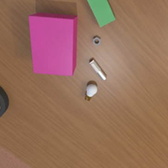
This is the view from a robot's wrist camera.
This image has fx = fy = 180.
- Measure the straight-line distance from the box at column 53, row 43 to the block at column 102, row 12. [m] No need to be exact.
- Somewhere around 0.09 m.
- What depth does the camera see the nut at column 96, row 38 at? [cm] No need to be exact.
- Depth: 32 cm.
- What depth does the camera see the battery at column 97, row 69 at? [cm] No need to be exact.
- 34 cm.
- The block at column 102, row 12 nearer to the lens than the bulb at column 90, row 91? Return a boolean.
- True
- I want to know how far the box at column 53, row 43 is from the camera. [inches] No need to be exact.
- Maybe 11 in.
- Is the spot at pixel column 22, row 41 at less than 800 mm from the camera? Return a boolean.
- True
